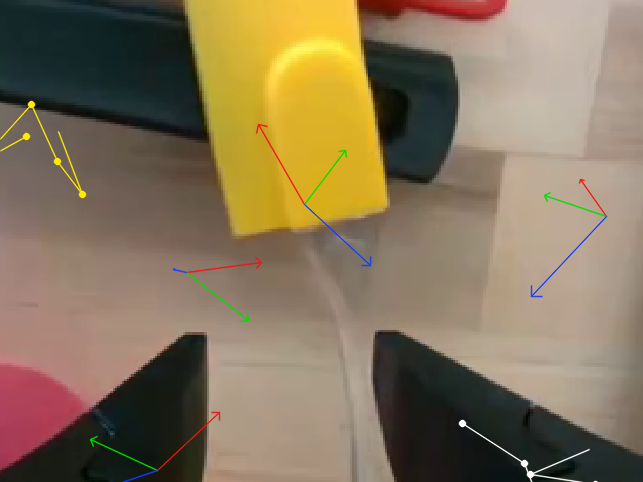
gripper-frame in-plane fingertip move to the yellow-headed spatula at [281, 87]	left: 0.4 centimeters, then up: 4.6 centimeters
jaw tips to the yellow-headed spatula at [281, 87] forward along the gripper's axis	1.9 centimeters
